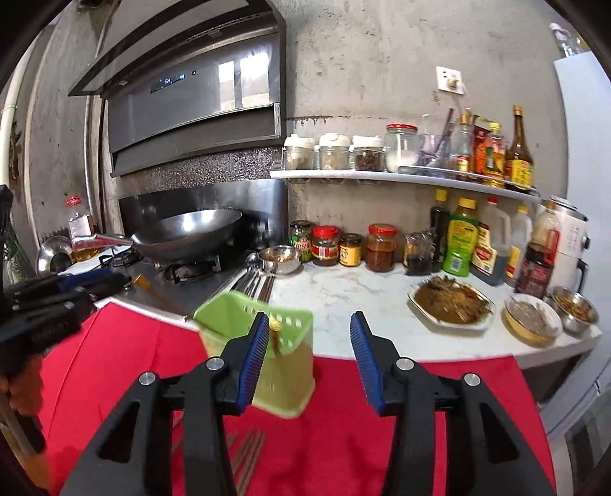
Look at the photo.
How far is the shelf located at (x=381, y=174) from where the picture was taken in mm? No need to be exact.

526mm

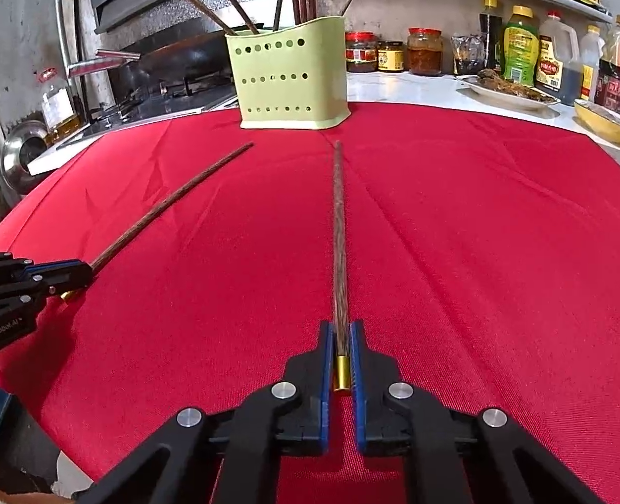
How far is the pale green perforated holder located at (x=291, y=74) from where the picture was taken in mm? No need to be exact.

309mm

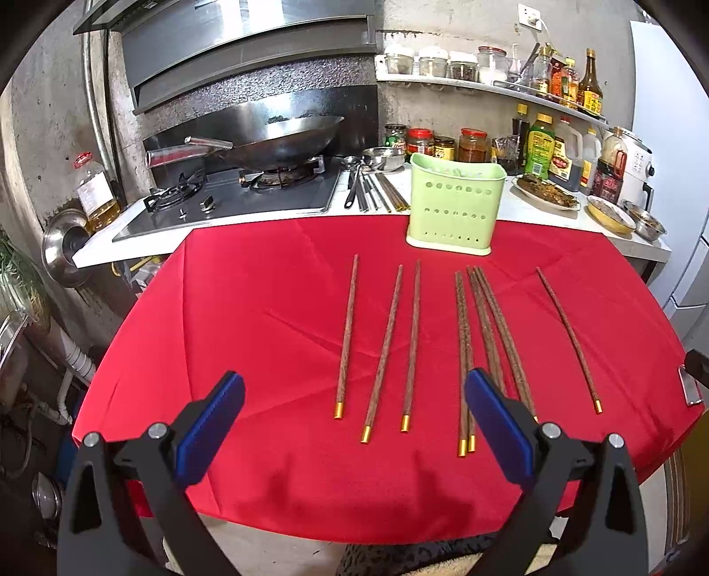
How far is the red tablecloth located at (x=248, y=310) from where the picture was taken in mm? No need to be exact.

343mm

